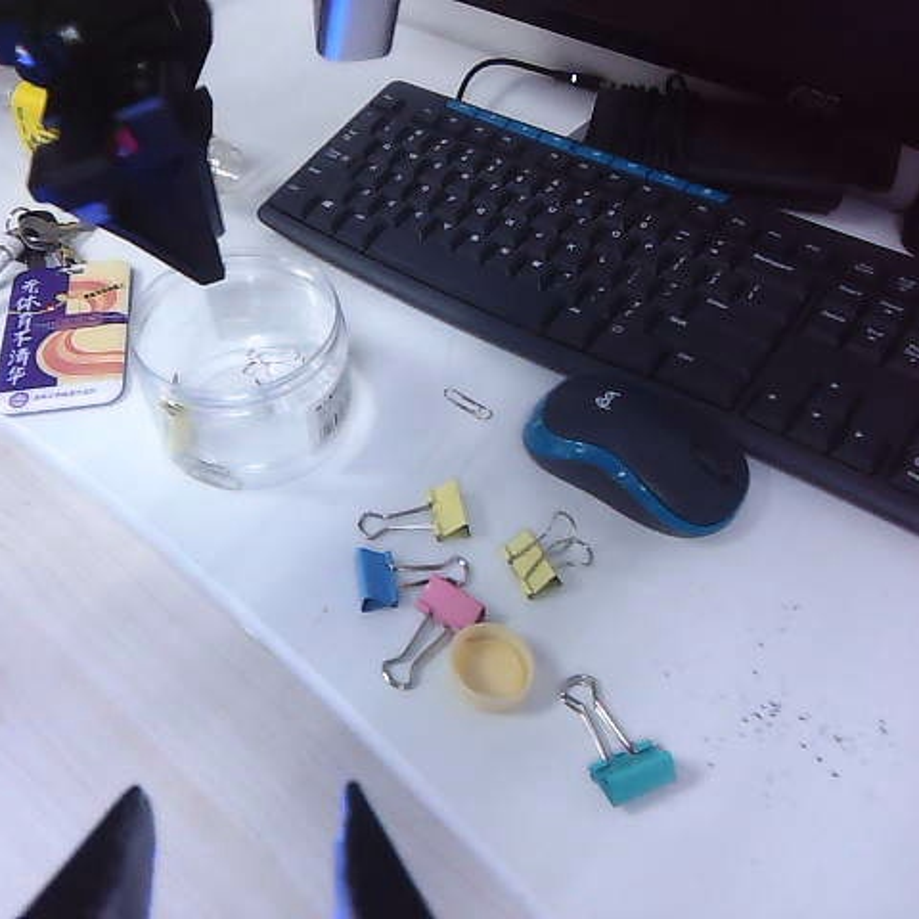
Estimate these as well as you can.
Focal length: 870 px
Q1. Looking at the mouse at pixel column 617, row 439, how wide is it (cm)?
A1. 5.3 centimetres

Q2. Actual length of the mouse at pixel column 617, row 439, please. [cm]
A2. 9.2 centimetres

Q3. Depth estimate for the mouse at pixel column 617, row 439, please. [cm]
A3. 37.2 centimetres

